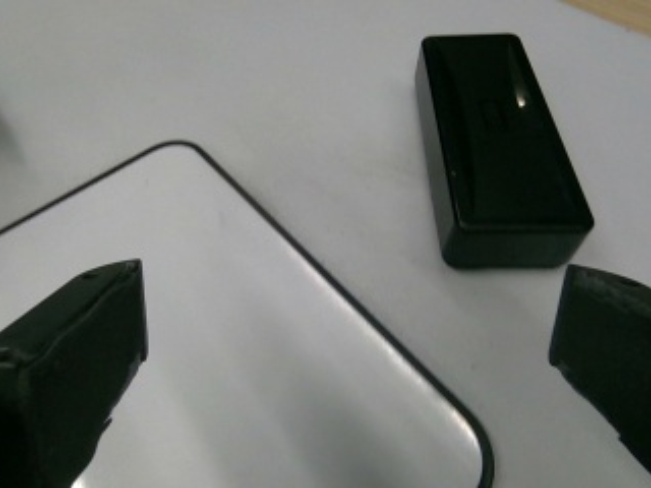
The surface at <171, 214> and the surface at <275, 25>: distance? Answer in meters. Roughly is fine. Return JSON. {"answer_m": 0.17}
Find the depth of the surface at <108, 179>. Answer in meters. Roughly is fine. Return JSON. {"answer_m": 0.21}
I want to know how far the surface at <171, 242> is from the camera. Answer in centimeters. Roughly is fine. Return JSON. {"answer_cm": 19}
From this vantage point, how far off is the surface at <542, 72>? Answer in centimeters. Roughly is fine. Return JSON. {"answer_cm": 25}
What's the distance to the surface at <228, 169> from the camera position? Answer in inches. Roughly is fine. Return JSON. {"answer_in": 9}
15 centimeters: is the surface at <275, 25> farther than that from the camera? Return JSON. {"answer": true}
